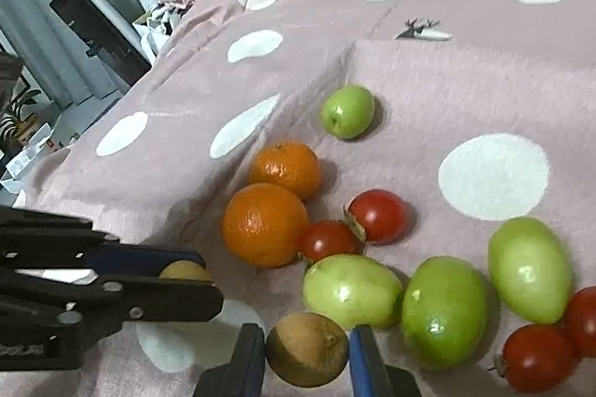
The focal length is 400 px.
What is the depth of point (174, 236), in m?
0.231
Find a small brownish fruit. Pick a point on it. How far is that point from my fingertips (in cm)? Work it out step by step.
Where the fingertips would meet: at (313, 345), depth ≈ 12.9 cm
Small brownish fruit: at (307, 348), depth ≈ 11.5 cm
Forward = object depth − fingertip depth = 11.5 − 12.9 = -1.4 cm
Right of the fingertips ≈ -0.2 cm
Down from the fingertips ≈ -0.3 cm
Distance = √(forward² + right² + down²) = √((-1.4)² + (-0.2)² + (-0.3)²) = 1.4 cm
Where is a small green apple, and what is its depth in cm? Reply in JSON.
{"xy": [347, 111], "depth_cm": 25.8}
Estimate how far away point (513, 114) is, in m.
0.230
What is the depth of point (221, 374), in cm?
9.4
